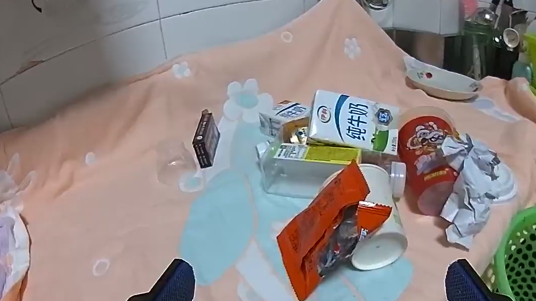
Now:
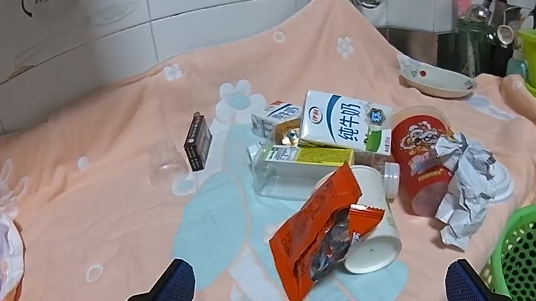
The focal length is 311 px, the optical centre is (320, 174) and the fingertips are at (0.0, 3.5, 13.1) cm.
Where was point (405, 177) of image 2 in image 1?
[411, 176]
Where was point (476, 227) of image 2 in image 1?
[481, 226]
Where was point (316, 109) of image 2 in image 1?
[324, 109]
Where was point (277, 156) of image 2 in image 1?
[285, 154]
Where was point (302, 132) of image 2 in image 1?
[310, 130]
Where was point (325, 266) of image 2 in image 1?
[332, 262]
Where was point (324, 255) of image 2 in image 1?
[331, 251]
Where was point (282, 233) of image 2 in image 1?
[290, 230]
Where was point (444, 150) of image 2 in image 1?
[450, 150]
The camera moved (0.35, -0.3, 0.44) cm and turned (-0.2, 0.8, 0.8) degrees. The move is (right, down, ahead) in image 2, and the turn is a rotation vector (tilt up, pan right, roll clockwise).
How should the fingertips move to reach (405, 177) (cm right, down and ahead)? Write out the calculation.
Match in image 1: (411, 176)
Lens distortion: small
Without the rotation = (411, 176) rotated by (0.2, -0.8, -0.8) degrees = (406, 174)
Disparity in y = 174 - 177 = -3 px, too small to triangulate
Depth by eye ≈ 32.4 cm
Right of the camera = (x - centre x) · depth / focal length = (405 - 320) · 32.4 / 311 = 8.9 cm
Down from the camera = (y - centre y) · depth / focal length = (177 - 174) · 32.4 / 311 = 0.3 cm
From the fingertips = (right, down, depth) - fingertips = (8.9, 0.3, 32.4) - (0.0, 3.5, 13.1) = (8.9, -3.2, 19.3) cm
Between the fingers? no
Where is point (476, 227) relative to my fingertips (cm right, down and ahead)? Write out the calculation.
Match in image 1: (481, 226)
Lens distortion: too large to triangulate
Depth by eye ≈ 27.8 cm
Right of the camera ≈ 15.5 cm
Down from the camera ≈ 5.3 cm
From the fingertips = (right, down, depth) - fingertips = (15.5, 5.3, 27.8) - (0.0, 3.5, 13.1) = (15.5, 1.8, 14.7) cm
Between the fingers? no
